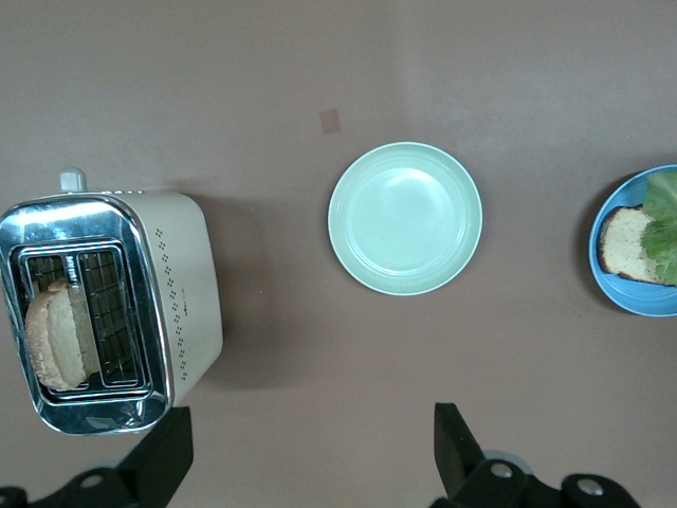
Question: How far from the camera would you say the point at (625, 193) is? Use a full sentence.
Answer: The photo places the point at (625, 193) at a depth of 530 millimetres.

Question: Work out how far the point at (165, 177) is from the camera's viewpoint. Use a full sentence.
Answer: The estimated depth of the point at (165, 177) from the camera is 555 millimetres.

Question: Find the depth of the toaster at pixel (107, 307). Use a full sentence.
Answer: Relative to the camera, the toaster at pixel (107, 307) sits at a depth of 424 millimetres.

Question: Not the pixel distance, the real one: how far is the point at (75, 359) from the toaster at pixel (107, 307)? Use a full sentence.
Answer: The straight-line distance between the point at (75, 359) and the toaster at pixel (107, 307) is 57 millimetres.

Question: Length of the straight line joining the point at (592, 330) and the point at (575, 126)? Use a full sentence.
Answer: The distance separating the point at (592, 330) and the point at (575, 126) is roughly 280 millimetres.

